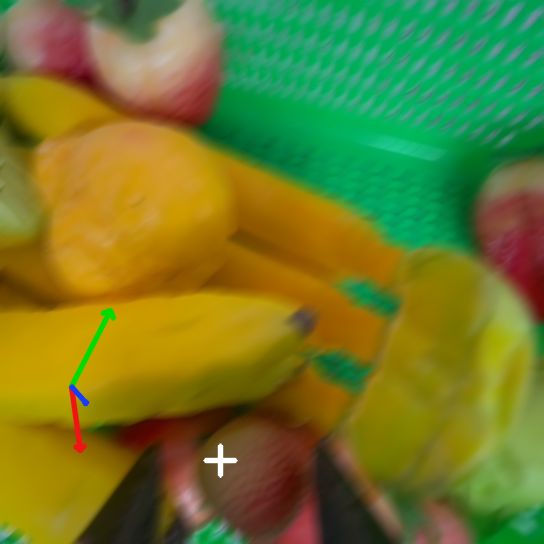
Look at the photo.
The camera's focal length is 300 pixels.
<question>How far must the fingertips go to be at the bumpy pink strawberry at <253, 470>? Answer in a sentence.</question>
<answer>From the fingertips, the distance to the bumpy pink strawberry at <253, 470> comes to 0.6 centimeters.</answer>
